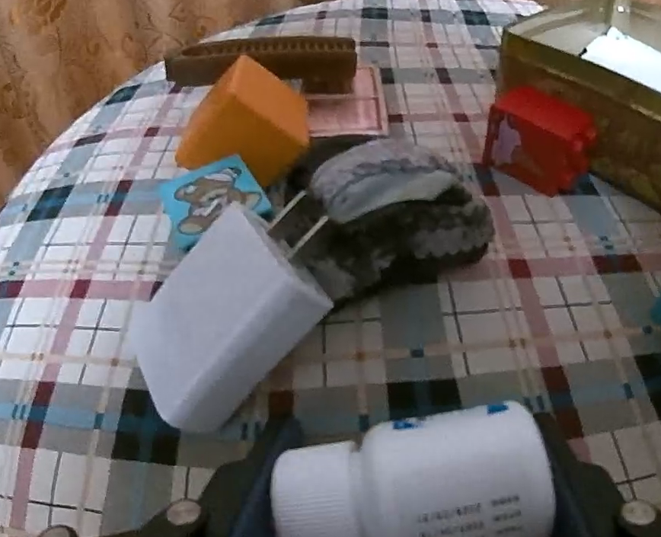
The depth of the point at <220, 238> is 123 mm.
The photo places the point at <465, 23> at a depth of 323 mm.
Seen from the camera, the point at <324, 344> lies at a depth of 144 mm.
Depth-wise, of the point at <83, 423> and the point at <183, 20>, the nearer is the point at <83, 423>.
